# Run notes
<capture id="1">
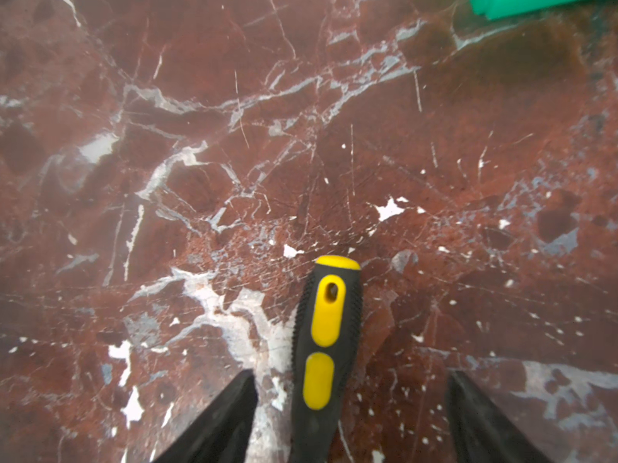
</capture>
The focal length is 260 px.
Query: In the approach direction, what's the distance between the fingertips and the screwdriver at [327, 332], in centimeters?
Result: approximately 0.6cm
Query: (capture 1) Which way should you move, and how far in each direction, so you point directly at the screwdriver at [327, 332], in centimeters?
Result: left by 0.6cm, then up by 1.6cm
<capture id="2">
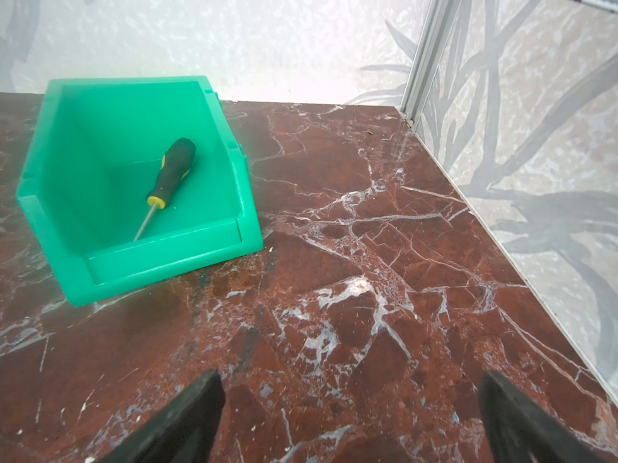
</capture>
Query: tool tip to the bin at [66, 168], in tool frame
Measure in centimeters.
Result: left by 19.5cm, then up by 4.3cm, then forward by 12.3cm
